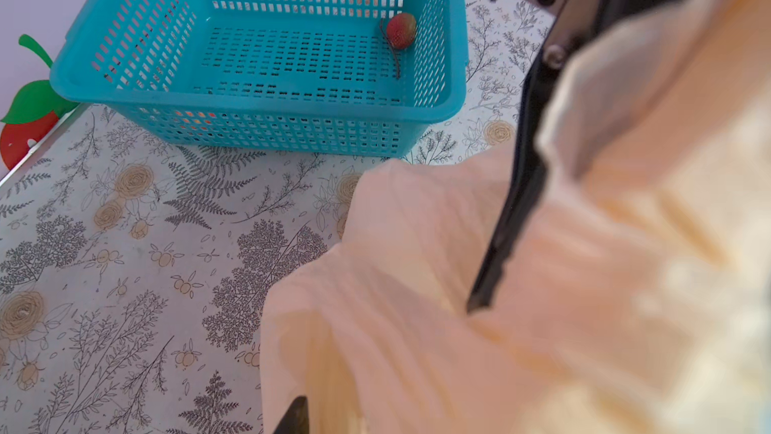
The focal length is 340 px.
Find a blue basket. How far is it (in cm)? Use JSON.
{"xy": [226, 41], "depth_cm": 44.6}
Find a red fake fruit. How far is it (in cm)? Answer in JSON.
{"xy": [401, 27], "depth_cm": 41.6}
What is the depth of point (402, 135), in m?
0.320
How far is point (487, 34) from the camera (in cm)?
46.1
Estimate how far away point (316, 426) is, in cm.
13.7
